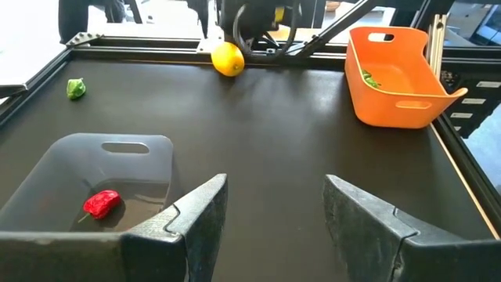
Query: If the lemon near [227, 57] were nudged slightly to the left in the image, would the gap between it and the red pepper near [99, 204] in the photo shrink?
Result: yes
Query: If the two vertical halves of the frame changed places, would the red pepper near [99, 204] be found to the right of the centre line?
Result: yes
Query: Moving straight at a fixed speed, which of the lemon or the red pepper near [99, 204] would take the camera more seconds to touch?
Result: the lemon
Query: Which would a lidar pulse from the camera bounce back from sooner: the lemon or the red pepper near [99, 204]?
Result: the red pepper
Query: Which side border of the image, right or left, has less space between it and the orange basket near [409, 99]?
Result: right
